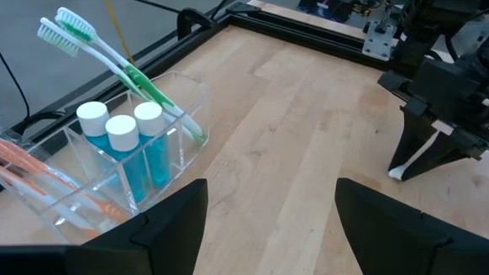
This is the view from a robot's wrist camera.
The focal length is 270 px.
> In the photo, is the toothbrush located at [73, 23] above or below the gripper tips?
In the photo, the toothbrush located at [73, 23] is above the gripper tips.
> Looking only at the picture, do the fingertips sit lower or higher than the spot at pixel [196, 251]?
In the picture, the fingertips appear higher than the spot at pixel [196, 251].
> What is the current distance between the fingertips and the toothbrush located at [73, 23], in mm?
About 209 millimeters straight-line.
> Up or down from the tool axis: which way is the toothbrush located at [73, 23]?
Move the gripper up.
